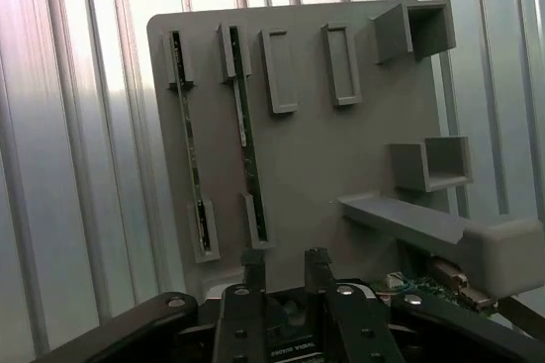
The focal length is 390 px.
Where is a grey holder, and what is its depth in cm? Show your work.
Position in the image: (436, 163)
Opposite edges: (392, 170), (469, 159)
Size in pixels = √((469 − 392)² + (170 − 159)²) = 78 px
Real size ≈ 5.2 cm
Depth = focal length × real size / size in pixels = 390 × 5.2 / 78 = 26.0 cm
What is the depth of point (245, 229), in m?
0.259
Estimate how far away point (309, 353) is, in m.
0.199
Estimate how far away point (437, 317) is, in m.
0.092
